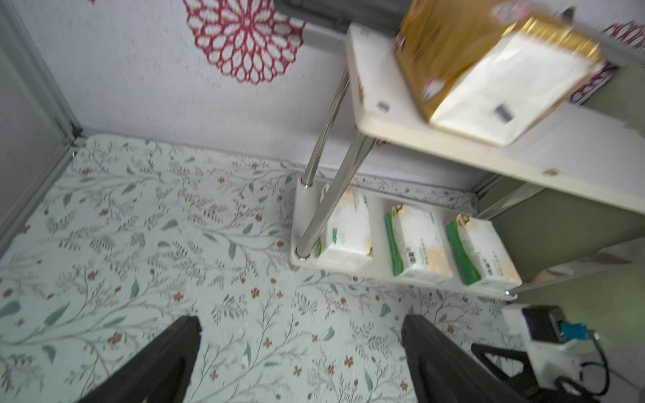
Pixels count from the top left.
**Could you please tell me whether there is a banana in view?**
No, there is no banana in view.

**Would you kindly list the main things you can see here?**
I can see a white two-tier shelf with metal posts, white and green packs, a gold and white pack, a surface with a leafy floral pattern, a black and white device with a cable, and two dark gripper fingers.

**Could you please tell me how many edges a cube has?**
Twelve edges

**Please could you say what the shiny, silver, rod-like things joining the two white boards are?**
Metal shelf posts

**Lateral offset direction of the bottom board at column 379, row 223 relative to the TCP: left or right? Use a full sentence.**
From the hand's current position, the bottom board at column 379, row 223 is to the right.

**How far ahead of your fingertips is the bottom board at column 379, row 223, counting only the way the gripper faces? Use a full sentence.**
The fingertips would draw level with the bottom board at column 379, row 223 after a forward move of 0.36 meters.

